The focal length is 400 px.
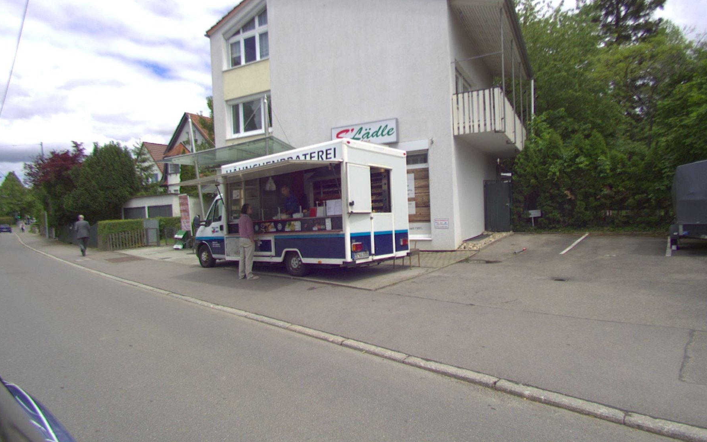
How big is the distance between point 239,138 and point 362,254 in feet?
33.0

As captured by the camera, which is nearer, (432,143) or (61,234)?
(432,143)

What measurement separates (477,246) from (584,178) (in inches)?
194

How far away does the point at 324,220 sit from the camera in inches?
317

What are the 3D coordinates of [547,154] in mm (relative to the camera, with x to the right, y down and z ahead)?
(7169, -2388, 14605)

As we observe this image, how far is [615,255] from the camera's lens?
990 centimetres

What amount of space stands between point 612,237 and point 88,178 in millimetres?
26871

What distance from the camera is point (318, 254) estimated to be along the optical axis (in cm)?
814

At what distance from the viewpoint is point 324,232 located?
7906 mm

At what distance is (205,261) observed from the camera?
1129 centimetres

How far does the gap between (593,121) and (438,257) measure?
1220cm

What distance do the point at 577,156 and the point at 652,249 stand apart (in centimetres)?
476

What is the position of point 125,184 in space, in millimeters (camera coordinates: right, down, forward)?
(-14694, -2317, 25746)

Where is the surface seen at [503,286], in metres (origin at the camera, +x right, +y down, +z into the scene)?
(2.70, 1.14, 7.14)

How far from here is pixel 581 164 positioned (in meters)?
13.7

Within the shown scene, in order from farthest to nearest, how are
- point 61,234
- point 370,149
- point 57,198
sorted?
point 61,234, point 57,198, point 370,149

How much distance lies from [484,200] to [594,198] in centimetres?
397

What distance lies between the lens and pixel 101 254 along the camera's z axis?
58.2 feet

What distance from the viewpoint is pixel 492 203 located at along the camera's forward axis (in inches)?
638

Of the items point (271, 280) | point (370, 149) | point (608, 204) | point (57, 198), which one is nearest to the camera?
point (370, 149)

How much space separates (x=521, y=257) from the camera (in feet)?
35.0

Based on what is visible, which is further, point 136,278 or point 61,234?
point 61,234

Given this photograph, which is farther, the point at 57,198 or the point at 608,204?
the point at 57,198
